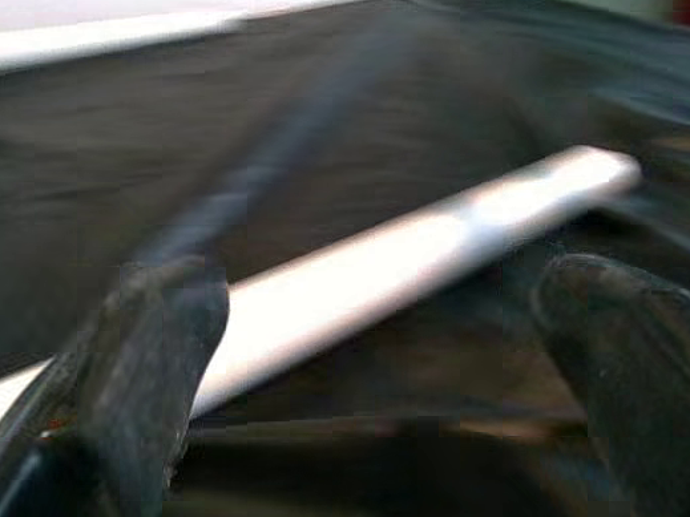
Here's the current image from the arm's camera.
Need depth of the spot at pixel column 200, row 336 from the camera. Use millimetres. approx. 86 millimetres
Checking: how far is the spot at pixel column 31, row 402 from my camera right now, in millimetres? approx. 61 millimetres
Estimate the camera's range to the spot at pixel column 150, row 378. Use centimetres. approx. 6.9 centimetres
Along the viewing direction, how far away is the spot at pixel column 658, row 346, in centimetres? approx. 6.9 centimetres
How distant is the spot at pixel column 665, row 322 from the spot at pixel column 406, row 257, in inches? approx. 6.7 inches
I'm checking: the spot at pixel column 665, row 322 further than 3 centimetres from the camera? yes
